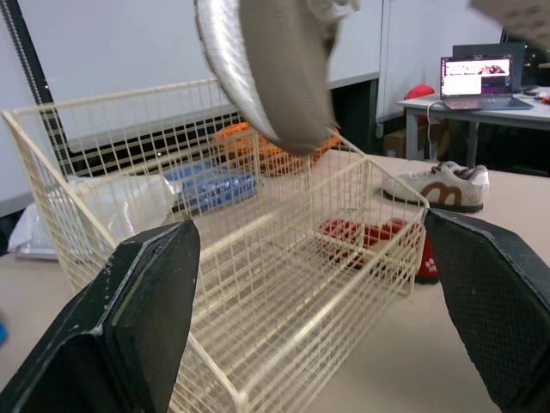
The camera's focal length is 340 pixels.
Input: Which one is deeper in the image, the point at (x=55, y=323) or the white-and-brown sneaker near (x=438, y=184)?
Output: the white-and-brown sneaker near (x=438, y=184)
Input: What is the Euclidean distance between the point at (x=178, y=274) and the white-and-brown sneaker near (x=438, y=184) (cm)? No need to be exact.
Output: 53 centimeters
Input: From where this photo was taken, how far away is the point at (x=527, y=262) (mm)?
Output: 65 millimeters
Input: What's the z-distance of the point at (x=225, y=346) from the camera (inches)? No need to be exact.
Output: 12 inches
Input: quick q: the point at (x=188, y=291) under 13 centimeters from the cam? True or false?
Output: true
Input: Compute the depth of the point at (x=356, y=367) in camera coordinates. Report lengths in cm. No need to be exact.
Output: 29 centimeters
